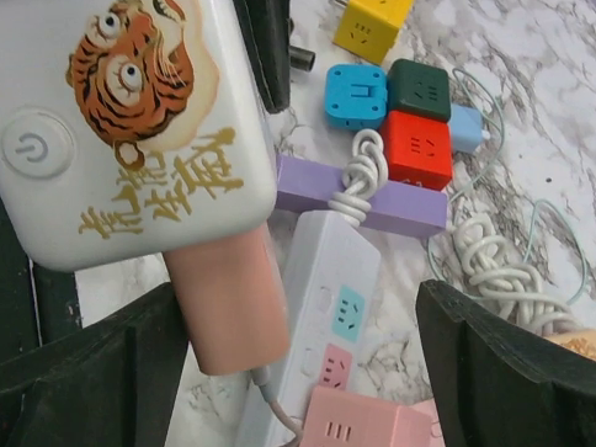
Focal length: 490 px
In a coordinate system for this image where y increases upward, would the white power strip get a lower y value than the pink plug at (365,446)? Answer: no
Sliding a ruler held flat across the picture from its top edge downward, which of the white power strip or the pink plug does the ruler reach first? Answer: the white power strip
